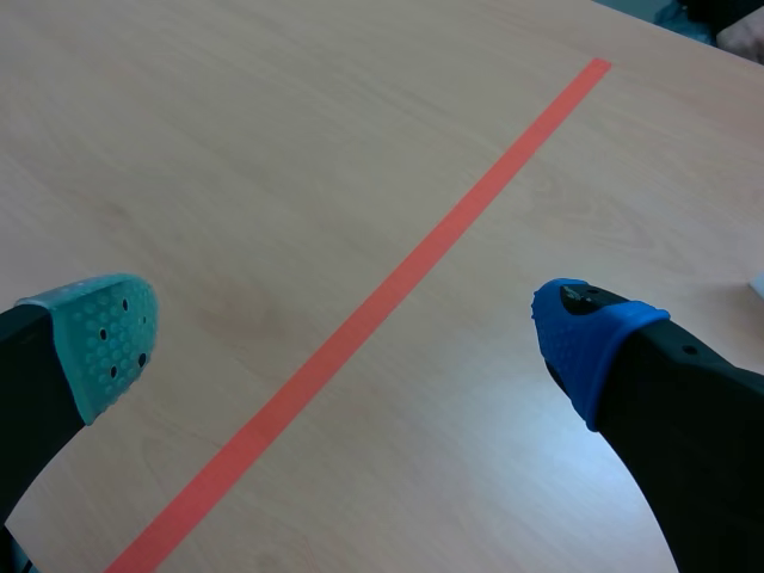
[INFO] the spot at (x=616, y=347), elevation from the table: 8.4 inches
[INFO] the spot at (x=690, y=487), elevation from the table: 8.5 inches
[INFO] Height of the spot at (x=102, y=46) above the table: 0.0 inches
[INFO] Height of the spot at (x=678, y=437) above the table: 8.6 inches
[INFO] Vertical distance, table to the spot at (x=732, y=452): 8.9 inches
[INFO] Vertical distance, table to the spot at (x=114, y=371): 7.9 inches
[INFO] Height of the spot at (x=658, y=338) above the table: 8.7 inches
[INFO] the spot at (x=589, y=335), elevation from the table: 8.2 inches
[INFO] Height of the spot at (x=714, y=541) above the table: 8.5 inches
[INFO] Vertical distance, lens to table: 11.5 inches
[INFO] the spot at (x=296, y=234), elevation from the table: 0.0 inches
